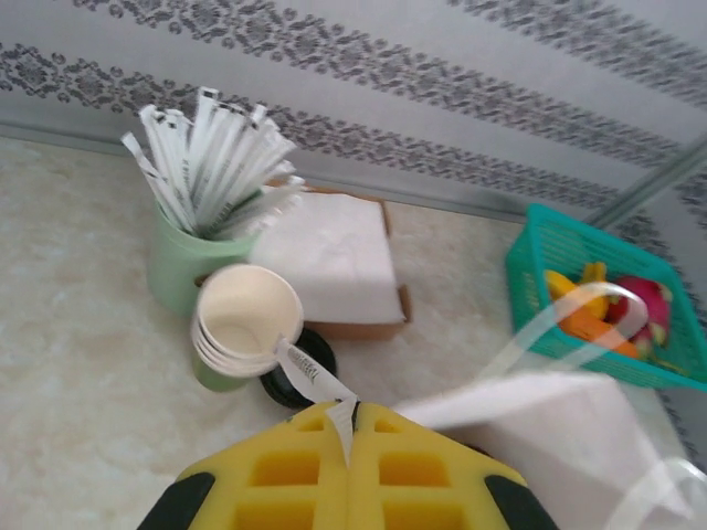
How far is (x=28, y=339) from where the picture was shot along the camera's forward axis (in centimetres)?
42.9

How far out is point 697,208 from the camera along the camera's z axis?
81.0 centimetres

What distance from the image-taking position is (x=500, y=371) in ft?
2.15

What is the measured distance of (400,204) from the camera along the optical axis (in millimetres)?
760

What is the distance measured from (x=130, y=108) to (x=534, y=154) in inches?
25.68

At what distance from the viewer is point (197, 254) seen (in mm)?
401

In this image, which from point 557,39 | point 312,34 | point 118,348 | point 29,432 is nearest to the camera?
point 29,432

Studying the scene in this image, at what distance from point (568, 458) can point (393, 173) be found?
526 millimetres

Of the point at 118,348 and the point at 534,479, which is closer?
the point at 534,479

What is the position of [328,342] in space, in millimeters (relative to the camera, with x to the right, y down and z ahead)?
(-23, 96, 565)

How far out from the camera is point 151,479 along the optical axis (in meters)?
0.41

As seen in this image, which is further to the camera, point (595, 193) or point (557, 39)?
point (595, 193)

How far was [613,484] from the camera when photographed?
336mm

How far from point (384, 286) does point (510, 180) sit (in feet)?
1.32

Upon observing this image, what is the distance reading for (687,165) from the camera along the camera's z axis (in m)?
0.82

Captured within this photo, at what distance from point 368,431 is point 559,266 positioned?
845 millimetres

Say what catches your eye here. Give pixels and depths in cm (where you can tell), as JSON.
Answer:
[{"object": "thin white paper-wrapped stick", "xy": [312, 379]}, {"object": "round black lid", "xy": [322, 351], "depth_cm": 52.0}]

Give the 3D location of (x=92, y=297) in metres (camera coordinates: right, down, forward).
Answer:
(-0.280, 0.032, 0.475)
